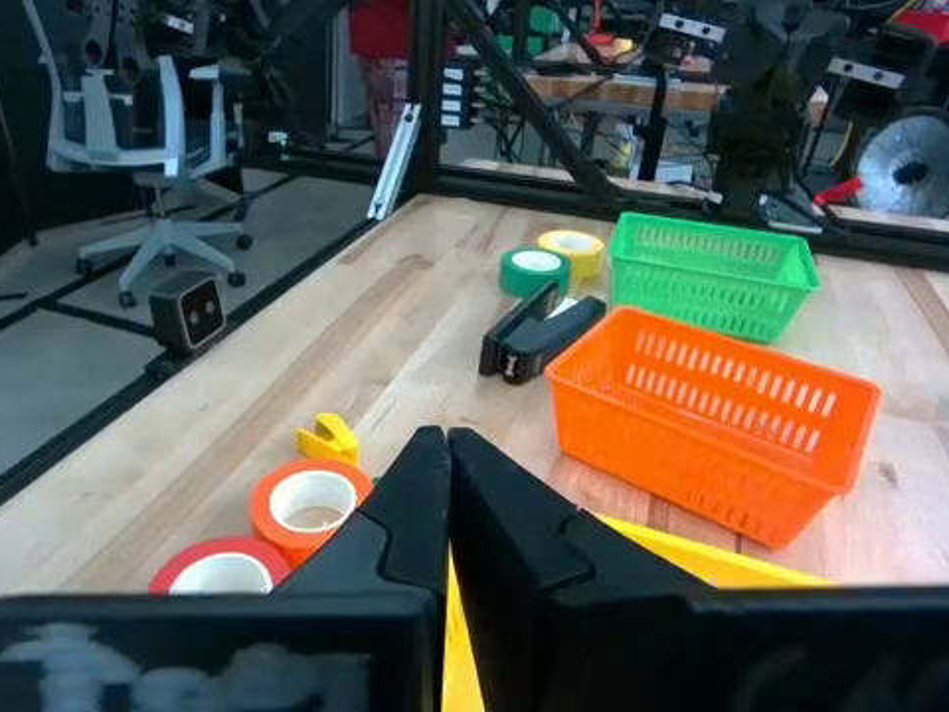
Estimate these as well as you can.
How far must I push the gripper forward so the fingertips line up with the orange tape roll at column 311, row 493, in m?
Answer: Approx. 0.195 m.
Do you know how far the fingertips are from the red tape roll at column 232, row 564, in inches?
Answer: Around 8.1 in to the red tape roll at column 232, row 564.
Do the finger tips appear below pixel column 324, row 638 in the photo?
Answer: No.
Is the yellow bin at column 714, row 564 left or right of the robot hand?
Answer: I'd say right.
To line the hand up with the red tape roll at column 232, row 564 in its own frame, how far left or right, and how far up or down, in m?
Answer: To center the red tape roll at column 232, row 564 on the tool axis, the gripper moves 0.084 m to the left and 0.131 m down.
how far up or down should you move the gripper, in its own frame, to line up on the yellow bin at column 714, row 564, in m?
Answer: The gripper's vertical error to the yellow bin at column 714, row 564, expressed in its own frame, is 0.107 m down.
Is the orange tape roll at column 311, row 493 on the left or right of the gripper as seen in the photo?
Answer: That's left.
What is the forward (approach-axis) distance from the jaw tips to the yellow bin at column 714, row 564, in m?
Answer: Estimated 0.106 m.
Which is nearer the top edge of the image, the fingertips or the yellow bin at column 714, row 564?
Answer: The fingertips are closer to the top edge than the yellow bin at column 714, row 564.
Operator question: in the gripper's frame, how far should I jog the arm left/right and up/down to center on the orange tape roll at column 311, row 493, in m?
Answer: To center the orange tape roll at column 311, row 493 on the tool axis, the gripper moves 0.057 m to the left and 0.132 m down.
